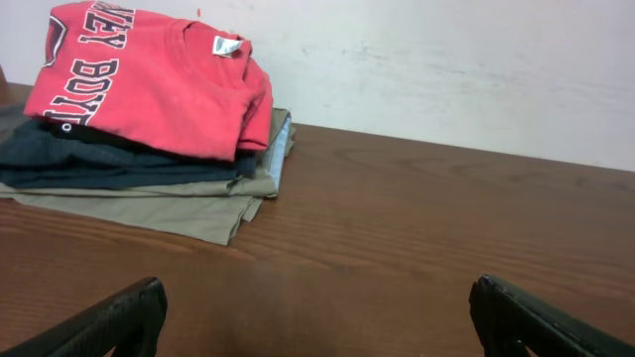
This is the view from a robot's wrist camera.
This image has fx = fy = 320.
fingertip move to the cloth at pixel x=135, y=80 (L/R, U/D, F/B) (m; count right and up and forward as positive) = -0.19, +0.02, +0.27
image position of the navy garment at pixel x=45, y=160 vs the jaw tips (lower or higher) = higher
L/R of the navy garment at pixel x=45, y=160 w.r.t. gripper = left
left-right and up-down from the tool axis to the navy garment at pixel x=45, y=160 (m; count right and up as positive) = -0.28, -0.05
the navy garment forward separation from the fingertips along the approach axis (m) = 0.23
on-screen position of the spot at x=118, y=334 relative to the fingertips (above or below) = below
